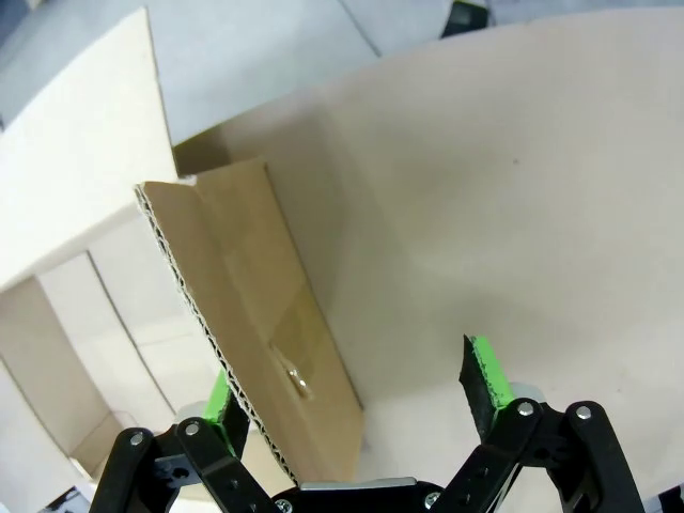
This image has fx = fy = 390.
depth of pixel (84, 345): 40.0 cm
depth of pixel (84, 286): 36.3 cm
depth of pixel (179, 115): 115.1 cm
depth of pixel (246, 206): 22.5 cm
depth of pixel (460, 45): 23.0 cm
